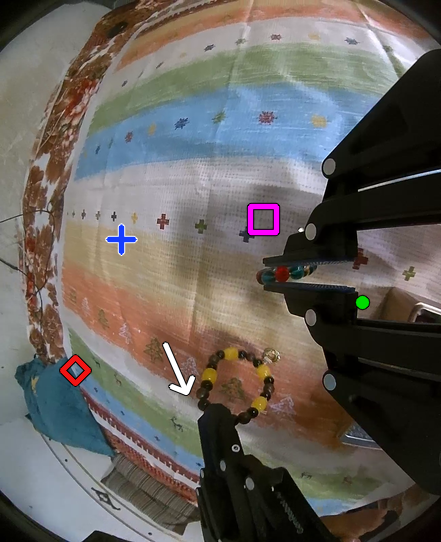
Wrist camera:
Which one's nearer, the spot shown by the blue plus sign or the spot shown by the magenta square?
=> the spot shown by the magenta square
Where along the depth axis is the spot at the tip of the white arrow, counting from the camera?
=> 26.9cm
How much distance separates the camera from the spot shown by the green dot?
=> 16.3cm
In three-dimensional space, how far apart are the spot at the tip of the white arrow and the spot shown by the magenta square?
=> 25.8cm
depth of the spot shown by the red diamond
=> 47.6cm
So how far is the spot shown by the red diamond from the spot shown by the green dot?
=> 72.5cm
